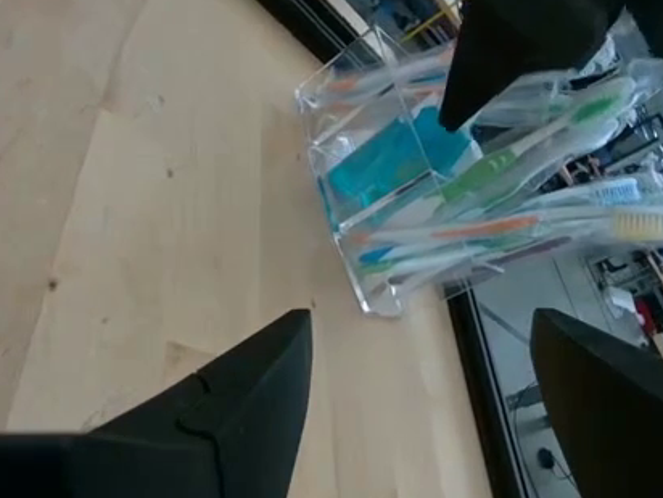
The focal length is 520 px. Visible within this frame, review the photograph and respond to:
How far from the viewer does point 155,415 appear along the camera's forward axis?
0.212 ft

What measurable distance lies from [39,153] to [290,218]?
0.140 meters

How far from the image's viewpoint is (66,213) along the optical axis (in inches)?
7.80

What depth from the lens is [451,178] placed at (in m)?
0.301

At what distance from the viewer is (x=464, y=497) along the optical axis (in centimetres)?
31.9

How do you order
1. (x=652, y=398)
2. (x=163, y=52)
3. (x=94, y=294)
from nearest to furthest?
1. (x=652, y=398)
2. (x=94, y=294)
3. (x=163, y=52)

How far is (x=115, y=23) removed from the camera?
268 mm

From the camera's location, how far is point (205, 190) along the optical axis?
0.264 m

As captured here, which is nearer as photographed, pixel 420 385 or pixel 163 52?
pixel 163 52

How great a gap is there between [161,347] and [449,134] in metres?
0.199

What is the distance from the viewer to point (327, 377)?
27.1 cm

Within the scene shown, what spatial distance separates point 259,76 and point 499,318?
9.715 ft

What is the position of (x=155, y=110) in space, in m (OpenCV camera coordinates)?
(-0.086, -0.068, 0.262)

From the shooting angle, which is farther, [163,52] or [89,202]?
[163,52]

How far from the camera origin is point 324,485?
23.4 centimetres

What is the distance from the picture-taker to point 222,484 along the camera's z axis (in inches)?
2.45

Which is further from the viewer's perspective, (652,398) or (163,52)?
(163,52)

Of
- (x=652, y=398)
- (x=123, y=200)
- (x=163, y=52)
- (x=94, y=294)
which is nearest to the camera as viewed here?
(x=652, y=398)

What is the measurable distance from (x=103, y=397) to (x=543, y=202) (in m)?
0.233

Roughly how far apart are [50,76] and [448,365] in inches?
11.97

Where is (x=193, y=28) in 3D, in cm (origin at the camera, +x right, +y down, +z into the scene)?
(-8.4, -13.5, 32.4)

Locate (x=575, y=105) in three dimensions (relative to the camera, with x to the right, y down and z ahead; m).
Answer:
(0.116, -0.068, 0.237)

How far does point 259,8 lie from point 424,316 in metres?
0.273
